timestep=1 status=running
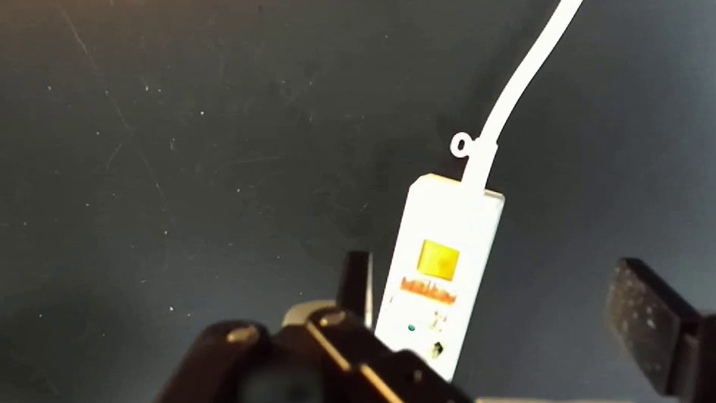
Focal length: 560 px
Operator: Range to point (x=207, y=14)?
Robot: 36.9 centimeters
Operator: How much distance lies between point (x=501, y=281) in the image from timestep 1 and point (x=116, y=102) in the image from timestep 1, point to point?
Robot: 29.4 centimeters
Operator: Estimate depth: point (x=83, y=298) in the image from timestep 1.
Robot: 46.1 centimeters
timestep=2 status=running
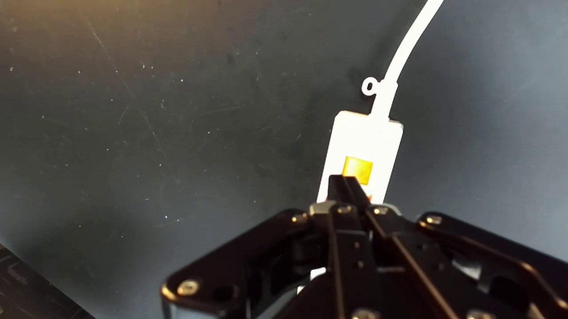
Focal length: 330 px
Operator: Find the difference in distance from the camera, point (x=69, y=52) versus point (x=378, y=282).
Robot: 27.3 centimeters
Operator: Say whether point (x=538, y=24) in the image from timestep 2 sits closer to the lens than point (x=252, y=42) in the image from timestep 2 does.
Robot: Yes
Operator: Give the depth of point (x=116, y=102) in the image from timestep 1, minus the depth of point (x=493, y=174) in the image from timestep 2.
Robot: 15.1 centimeters
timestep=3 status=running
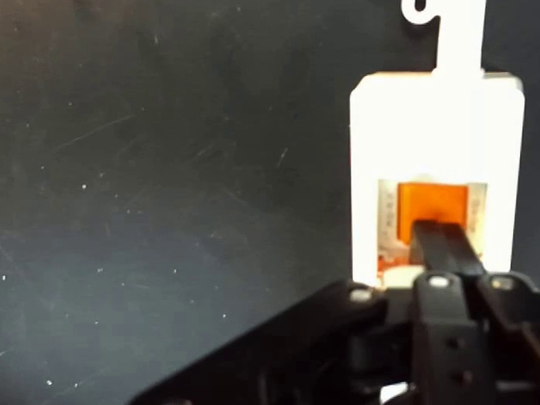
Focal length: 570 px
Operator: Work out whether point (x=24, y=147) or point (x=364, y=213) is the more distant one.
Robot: Point (x=24, y=147)
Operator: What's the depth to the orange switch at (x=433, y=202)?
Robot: 17.1 centimeters
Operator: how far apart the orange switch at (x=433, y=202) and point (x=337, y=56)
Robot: 6.6 centimeters
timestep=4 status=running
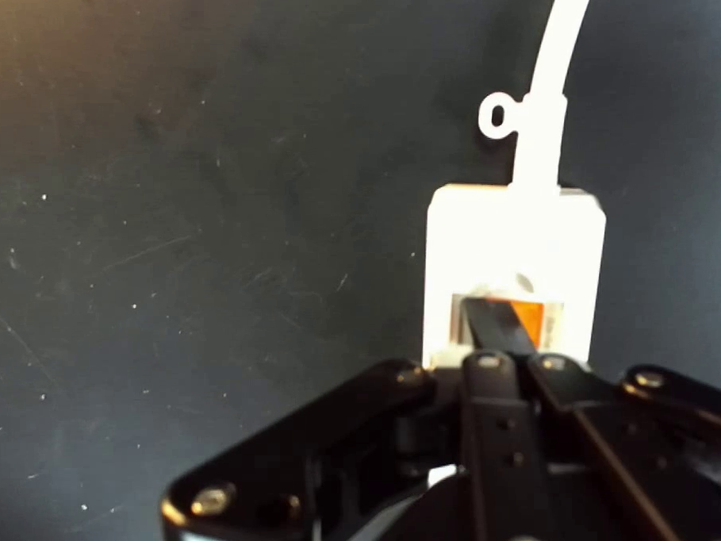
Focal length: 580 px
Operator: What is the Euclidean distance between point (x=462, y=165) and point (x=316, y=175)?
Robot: 5.3 centimeters
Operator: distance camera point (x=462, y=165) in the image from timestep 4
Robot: 20.1 centimeters
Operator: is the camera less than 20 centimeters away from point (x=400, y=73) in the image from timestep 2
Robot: No
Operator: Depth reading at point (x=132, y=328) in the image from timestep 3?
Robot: 27.7 centimeters
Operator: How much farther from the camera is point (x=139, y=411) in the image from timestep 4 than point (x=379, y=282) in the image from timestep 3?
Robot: 8.4 centimeters
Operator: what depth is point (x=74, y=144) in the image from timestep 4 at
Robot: 23.4 centimeters
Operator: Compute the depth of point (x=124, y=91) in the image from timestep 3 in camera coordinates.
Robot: 23.4 centimeters
